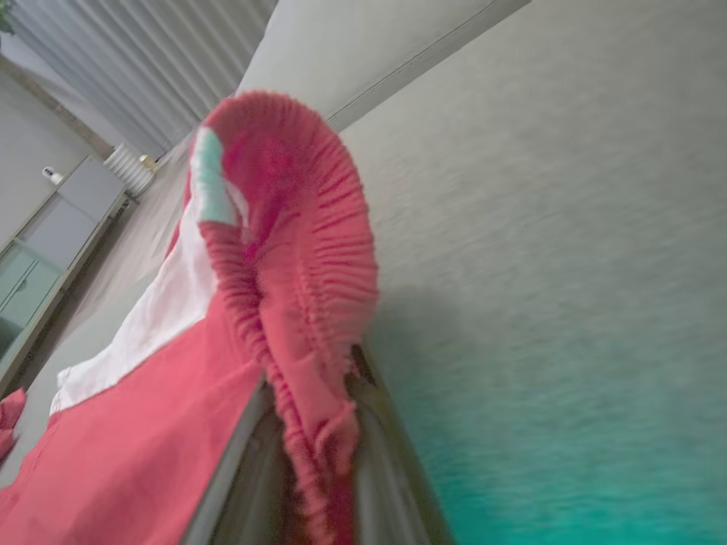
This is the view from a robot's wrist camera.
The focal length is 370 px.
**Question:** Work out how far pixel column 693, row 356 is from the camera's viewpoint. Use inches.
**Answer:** 3.3

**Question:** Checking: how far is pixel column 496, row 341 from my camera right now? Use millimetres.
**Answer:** 109

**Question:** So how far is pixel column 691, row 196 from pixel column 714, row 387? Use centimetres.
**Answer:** 5.2

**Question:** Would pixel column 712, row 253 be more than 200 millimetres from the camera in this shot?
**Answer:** No.

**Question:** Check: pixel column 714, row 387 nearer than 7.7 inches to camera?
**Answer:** Yes.

